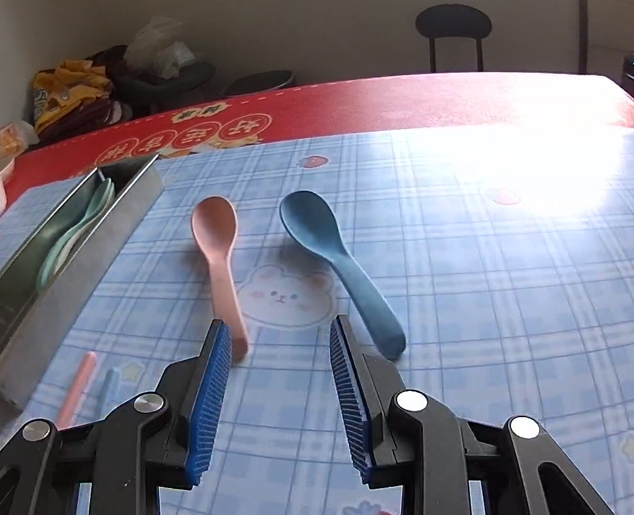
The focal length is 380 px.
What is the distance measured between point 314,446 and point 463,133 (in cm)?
33.0

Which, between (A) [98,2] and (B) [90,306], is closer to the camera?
(B) [90,306]

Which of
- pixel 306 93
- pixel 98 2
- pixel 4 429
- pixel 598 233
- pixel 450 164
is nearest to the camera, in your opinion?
pixel 4 429

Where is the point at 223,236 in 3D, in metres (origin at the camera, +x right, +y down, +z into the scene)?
(-0.069, -0.016, 0.274)

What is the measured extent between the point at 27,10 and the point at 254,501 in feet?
4.56

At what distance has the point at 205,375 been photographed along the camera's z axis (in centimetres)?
9.0

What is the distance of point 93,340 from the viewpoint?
0.750ft

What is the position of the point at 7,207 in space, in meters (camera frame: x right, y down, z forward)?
(-0.500, -0.077, 0.461)

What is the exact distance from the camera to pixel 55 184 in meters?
0.47

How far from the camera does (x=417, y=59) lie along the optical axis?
111.2cm

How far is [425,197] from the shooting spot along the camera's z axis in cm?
28.9

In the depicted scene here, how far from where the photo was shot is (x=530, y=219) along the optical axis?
24.8 cm

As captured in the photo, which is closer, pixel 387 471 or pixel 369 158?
pixel 387 471

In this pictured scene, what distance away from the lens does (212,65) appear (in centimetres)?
118.0

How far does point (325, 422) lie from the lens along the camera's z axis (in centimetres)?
17.0

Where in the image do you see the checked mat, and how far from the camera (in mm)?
[529,294], 201 mm

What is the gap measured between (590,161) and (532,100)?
0.16 metres

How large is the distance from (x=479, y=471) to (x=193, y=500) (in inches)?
5.43
